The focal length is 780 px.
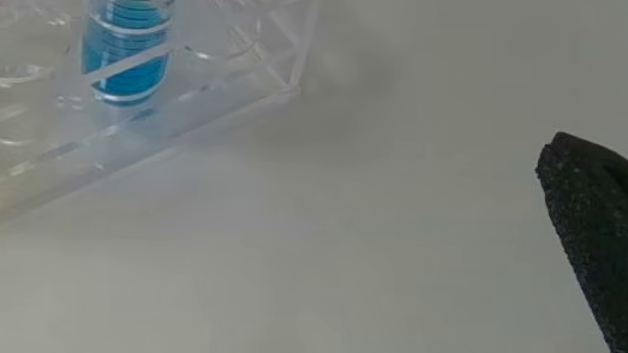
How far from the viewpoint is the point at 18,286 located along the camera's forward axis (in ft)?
0.799

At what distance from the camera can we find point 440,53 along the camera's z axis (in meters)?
0.340

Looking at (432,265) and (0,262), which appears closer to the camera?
(0,262)

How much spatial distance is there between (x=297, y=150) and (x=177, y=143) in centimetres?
4.6

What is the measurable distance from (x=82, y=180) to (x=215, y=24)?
92 millimetres

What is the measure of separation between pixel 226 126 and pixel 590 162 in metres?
0.195

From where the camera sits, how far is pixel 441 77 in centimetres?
33.3

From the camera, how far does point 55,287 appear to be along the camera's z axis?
247 mm

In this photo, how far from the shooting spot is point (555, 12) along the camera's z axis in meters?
0.368

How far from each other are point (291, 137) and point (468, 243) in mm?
75

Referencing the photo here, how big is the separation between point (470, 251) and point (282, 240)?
0.068 meters

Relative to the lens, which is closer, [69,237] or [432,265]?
[69,237]

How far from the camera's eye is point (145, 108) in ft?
0.929

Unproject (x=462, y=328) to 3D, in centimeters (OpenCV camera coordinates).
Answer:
(4.9, 5.1, 27.4)

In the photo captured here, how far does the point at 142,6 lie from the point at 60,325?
0.343 feet

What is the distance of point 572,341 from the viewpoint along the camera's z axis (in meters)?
0.281

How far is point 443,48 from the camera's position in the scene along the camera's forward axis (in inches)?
13.47

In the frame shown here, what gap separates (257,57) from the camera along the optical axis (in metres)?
0.316

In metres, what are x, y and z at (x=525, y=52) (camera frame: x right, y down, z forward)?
(0.088, -0.053, 0.351)

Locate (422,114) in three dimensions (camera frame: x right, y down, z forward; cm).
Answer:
(4.1, -2.4, 32.0)
